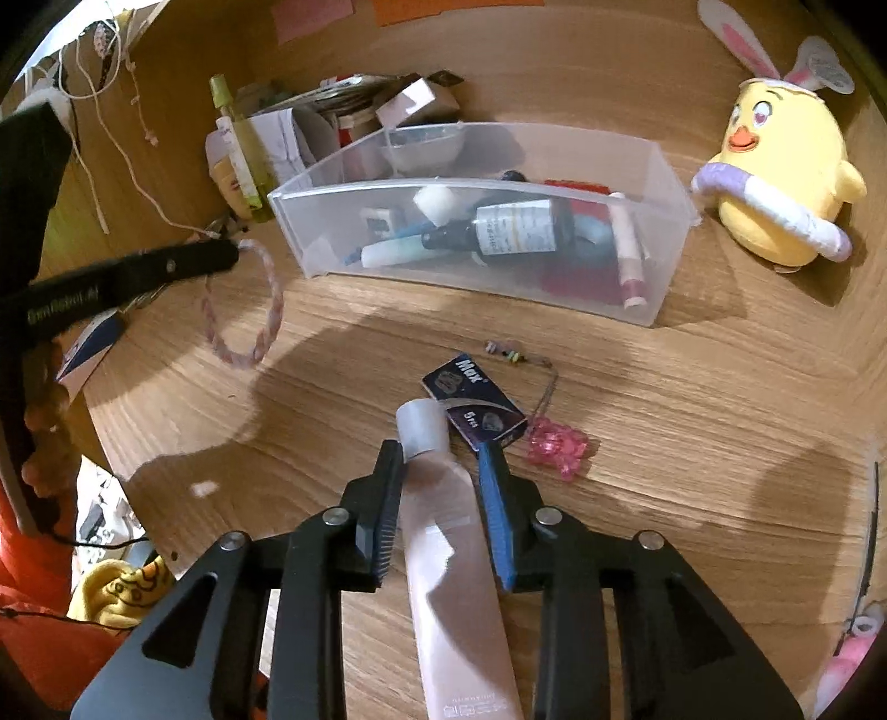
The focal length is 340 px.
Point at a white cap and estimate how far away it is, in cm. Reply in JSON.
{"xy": [423, 428], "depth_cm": 13.0}
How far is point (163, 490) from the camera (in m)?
0.15
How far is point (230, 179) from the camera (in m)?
0.34
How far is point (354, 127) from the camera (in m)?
0.31
